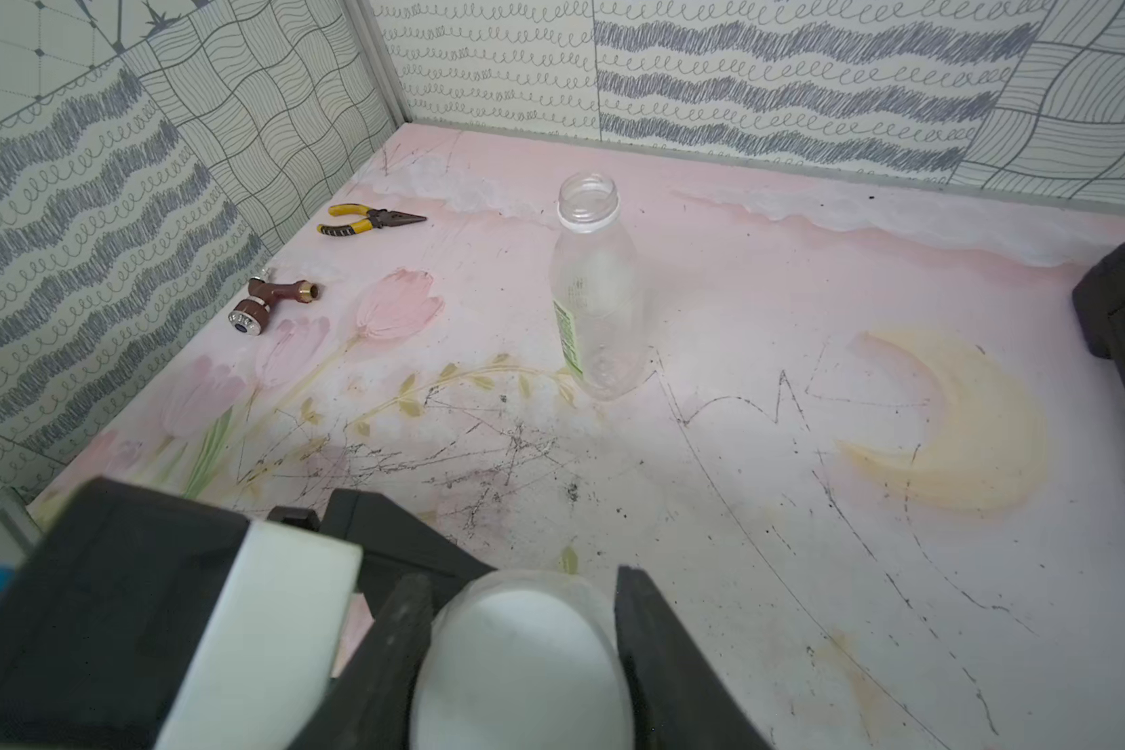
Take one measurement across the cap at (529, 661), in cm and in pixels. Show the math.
True size ≈ 3.5 cm
Opposite edges: (423, 661), (620, 661)
Size in the image = 620 − 423 = 197 px
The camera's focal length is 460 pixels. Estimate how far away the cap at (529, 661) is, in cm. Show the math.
Distance from the camera = focal length × true size ÷ size in the image = 460 × 3.5 ÷ 197 = 8.2 cm
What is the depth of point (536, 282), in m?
0.530
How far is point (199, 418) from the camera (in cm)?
51.5
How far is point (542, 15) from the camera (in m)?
0.598
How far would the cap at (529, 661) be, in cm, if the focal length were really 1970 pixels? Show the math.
Distance from the camera = focal length × true size ÷ size in the image = 1970 × 3.5 ÷ 197 = 35.0 cm
